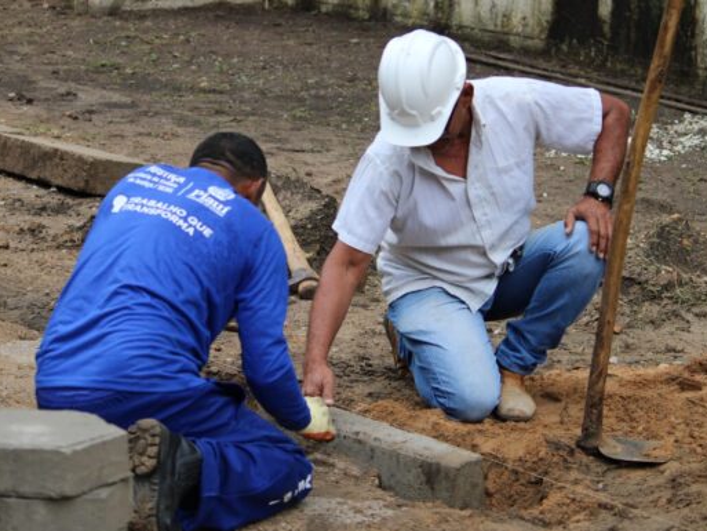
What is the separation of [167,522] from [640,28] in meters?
8.93

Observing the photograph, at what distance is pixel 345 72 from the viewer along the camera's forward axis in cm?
1259

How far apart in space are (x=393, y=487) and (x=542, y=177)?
479 cm

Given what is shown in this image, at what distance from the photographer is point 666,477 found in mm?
4806

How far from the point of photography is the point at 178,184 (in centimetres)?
427

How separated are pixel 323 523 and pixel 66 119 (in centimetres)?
665

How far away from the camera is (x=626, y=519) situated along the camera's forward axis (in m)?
4.48

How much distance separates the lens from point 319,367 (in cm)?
479

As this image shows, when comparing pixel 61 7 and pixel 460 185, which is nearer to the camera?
pixel 460 185

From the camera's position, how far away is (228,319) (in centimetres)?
434

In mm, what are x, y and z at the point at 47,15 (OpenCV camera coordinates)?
(-3084, -2515, 14913)

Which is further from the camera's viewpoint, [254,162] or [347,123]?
[347,123]

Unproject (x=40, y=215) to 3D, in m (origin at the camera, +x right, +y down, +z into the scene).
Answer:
(-1.74, -0.28, 8.21)

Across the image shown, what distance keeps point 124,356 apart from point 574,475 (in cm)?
171

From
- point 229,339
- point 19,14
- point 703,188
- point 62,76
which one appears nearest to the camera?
point 229,339

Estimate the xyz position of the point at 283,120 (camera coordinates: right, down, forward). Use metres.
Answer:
(-0.51, -1.06, 10.78)

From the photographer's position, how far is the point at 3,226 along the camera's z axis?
7899mm

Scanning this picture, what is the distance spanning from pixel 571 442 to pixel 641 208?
3685 millimetres

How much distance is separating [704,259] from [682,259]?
0.51ft

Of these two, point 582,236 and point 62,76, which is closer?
point 582,236

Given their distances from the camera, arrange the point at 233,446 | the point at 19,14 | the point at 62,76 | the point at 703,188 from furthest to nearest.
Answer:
1. the point at 19,14
2. the point at 62,76
3. the point at 703,188
4. the point at 233,446

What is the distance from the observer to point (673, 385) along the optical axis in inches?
223

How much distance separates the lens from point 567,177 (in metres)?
9.30
